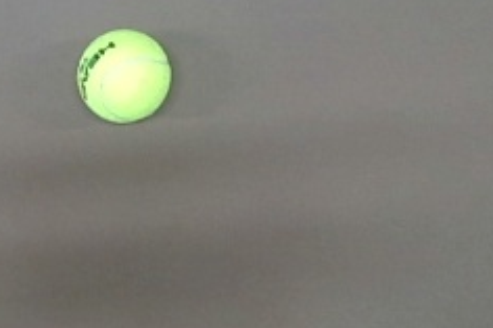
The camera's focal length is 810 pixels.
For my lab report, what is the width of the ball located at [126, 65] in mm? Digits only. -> 63
